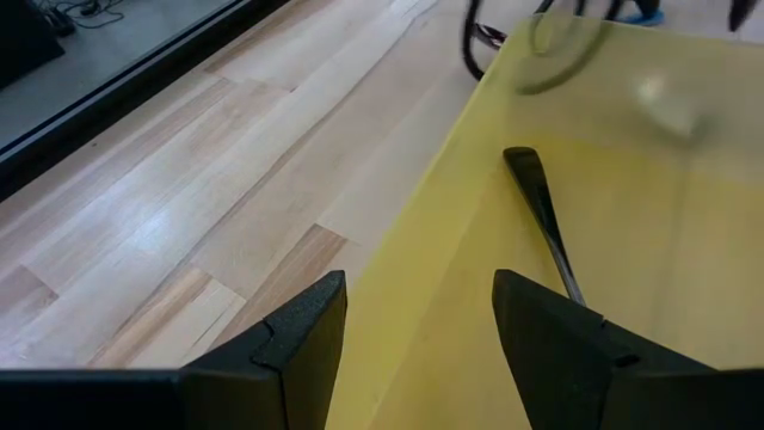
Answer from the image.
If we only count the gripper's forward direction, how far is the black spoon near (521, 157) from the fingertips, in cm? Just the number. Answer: 12.6
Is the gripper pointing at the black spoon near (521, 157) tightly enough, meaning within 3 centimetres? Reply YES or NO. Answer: NO
